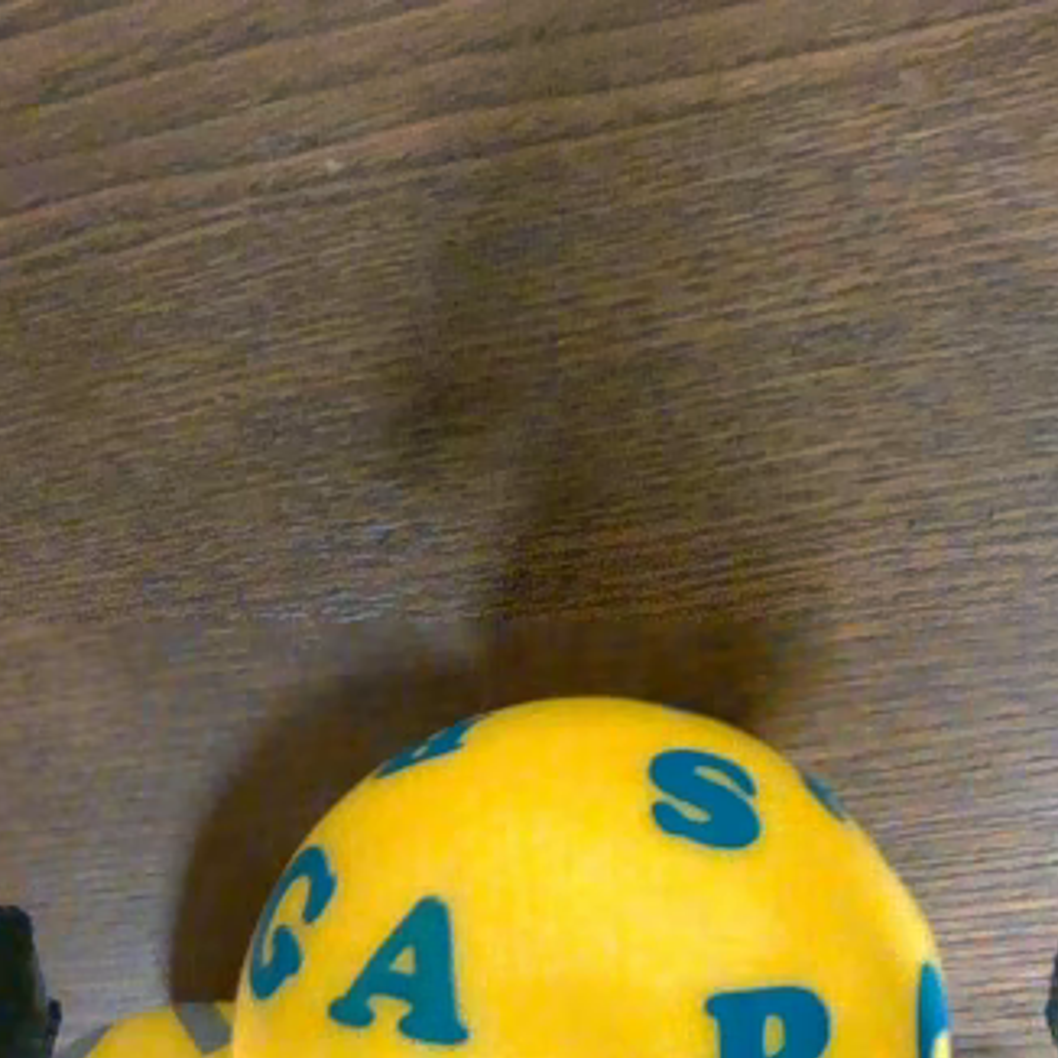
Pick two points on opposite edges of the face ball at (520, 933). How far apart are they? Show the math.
Physical size: about 5.9 cm
Opposite edges: (258, 933), (929, 933)
Apparent size = 929 - 258 = 671 px
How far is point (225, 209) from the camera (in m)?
0.128
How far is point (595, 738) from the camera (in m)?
0.092
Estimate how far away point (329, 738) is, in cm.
14.0
